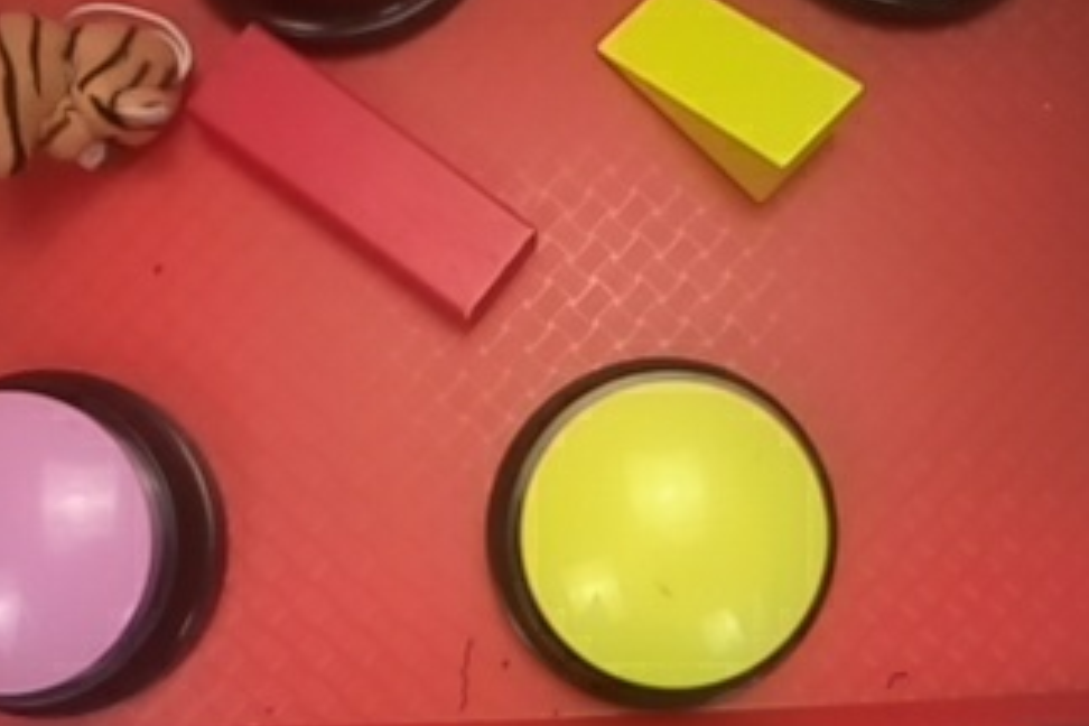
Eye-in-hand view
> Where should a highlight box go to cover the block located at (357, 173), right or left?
Left.
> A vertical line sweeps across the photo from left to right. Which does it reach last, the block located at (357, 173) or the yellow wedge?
The yellow wedge.
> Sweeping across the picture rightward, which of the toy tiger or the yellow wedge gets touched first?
The toy tiger.
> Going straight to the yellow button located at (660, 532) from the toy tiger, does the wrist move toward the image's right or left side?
Right.
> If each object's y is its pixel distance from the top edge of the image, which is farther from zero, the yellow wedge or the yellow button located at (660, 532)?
The yellow button.
